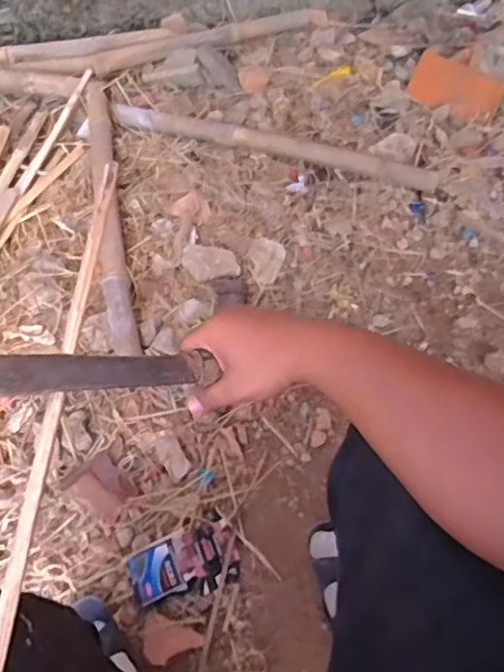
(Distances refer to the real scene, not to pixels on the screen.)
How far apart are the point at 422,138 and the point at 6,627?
3.678 ft

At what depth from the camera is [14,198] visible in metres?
1.10

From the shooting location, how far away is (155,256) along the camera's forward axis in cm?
105.6

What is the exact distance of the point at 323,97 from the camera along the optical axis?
4.330 feet

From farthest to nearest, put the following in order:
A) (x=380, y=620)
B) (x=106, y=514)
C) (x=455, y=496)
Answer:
(x=106, y=514), (x=380, y=620), (x=455, y=496)

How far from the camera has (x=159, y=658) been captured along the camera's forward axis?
79.2cm

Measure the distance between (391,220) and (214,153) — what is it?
38.3cm

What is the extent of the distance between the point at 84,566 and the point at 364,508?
0.49 meters

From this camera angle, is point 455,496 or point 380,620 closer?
point 455,496

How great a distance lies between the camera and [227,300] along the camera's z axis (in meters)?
1.01

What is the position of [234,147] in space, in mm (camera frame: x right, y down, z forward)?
(-38, -393, 1189)

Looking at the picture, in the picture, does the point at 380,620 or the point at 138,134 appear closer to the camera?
the point at 380,620

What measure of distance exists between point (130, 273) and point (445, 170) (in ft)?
2.06

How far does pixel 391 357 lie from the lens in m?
0.44

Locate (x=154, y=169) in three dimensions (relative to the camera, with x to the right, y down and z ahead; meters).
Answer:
(-0.198, -0.338, 1.153)

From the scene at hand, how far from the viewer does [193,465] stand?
888 mm

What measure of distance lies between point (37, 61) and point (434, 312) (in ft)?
3.41

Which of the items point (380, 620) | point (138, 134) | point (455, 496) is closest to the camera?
point (455, 496)

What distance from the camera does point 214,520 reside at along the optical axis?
86.3 centimetres

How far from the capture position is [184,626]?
0.81 meters

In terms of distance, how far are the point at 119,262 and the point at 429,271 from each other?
565 millimetres

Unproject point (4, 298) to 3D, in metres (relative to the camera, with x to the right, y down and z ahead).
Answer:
(-0.433, -0.067, 1.003)

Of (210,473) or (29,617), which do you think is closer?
(29,617)
